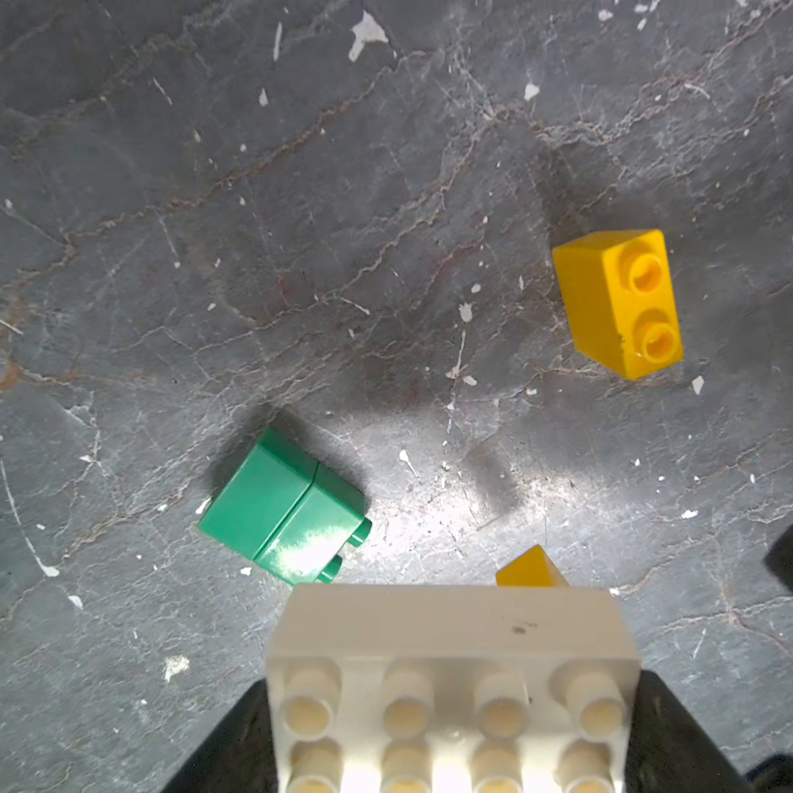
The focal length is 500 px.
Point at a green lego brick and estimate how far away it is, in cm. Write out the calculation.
Pixel: (253, 504)
Endpoints: (232, 476), (286, 517)
Size in pixels = √((286 − 232)² + (517 − 476)²) = 68 px
Physical size ≈ 1.9 cm
Distance = focal length × physical size / size in pixels = 500 × 1.9 / 68 = 14.0 cm
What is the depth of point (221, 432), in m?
0.155
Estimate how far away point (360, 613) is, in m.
0.089
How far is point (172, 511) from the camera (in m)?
0.161
